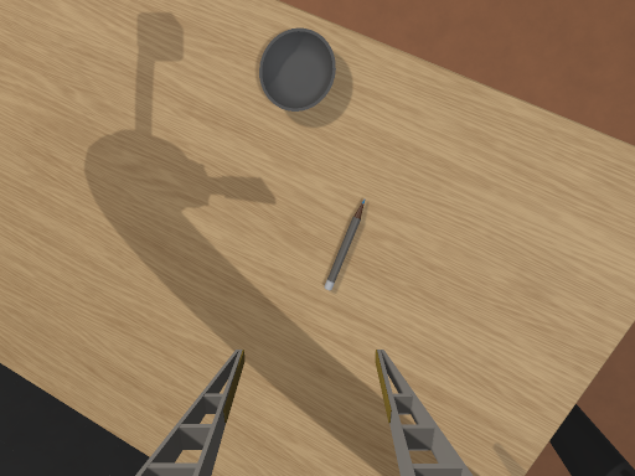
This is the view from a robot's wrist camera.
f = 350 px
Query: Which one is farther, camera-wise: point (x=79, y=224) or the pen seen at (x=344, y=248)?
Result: point (x=79, y=224)
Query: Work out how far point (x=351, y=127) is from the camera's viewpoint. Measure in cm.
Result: roughly 35.4 cm
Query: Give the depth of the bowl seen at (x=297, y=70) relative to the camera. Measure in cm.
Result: roughly 35.4 cm
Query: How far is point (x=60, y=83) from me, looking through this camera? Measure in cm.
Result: roughly 41.5 cm
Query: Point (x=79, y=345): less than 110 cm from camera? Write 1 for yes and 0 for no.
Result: 1
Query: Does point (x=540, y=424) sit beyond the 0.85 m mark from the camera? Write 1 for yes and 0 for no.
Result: 0
